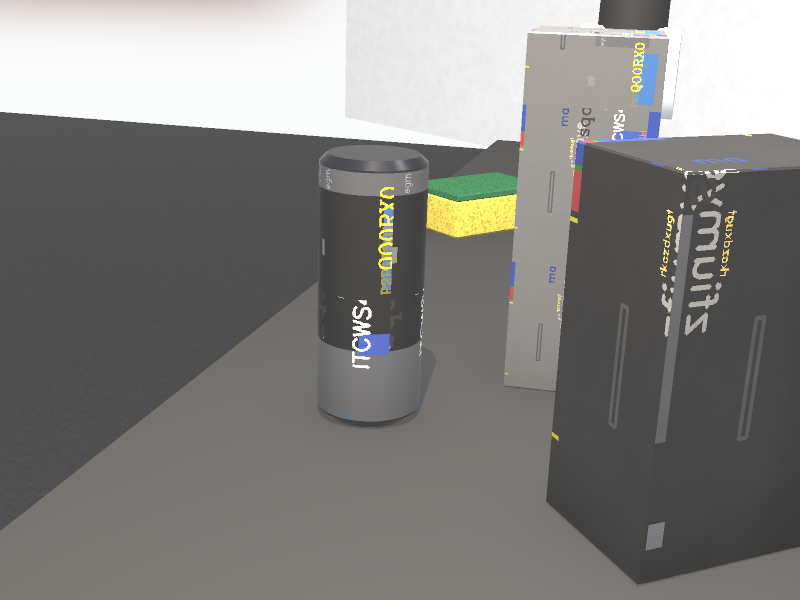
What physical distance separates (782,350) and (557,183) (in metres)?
0.179

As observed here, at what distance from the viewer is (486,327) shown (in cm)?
65.5

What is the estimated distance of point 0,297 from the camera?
2653 millimetres

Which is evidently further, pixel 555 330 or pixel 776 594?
pixel 555 330

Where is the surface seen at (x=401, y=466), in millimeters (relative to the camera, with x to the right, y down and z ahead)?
(1, 77, 467)

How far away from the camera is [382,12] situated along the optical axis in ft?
18.697

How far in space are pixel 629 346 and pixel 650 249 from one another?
1.53 inches

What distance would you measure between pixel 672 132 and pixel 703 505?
13.846 ft

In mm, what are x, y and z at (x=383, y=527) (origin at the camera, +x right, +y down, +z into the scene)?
(-7, 93, 415)

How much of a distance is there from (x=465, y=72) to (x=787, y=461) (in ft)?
16.570

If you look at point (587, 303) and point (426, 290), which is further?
point (426, 290)

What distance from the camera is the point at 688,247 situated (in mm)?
341

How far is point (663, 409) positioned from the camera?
359 millimetres

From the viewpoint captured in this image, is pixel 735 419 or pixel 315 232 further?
pixel 315 232

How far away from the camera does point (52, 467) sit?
177.2 cm

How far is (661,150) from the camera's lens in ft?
1.227

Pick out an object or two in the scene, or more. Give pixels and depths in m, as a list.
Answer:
- box (681, 352): 0.354 m

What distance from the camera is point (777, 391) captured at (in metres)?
0.379
